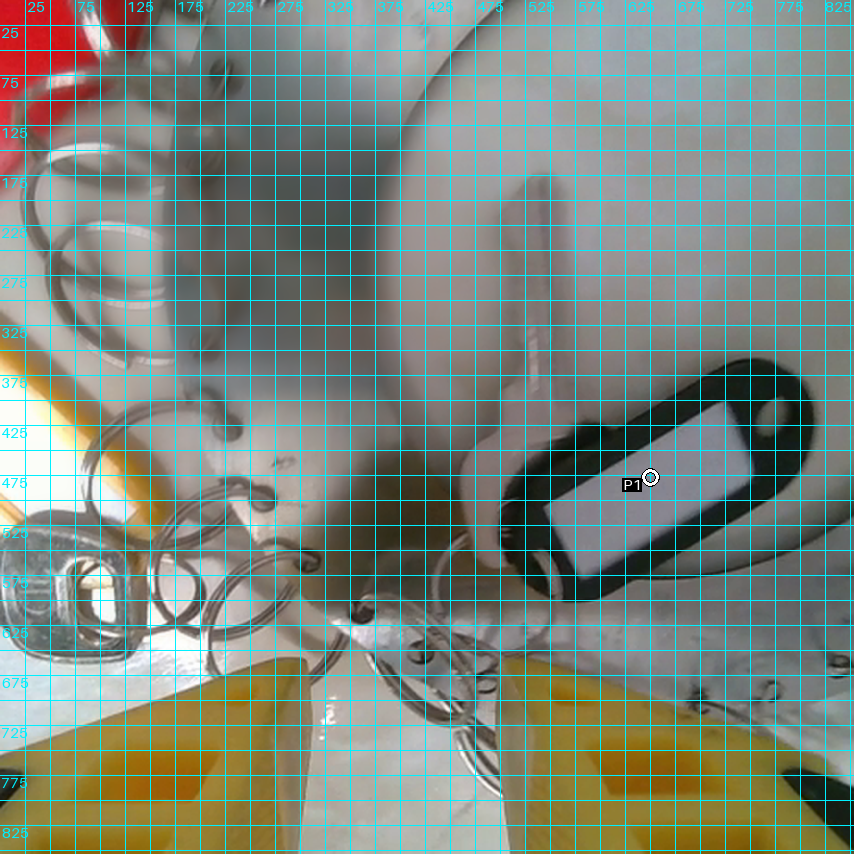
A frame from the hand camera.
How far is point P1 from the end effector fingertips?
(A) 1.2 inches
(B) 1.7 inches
B

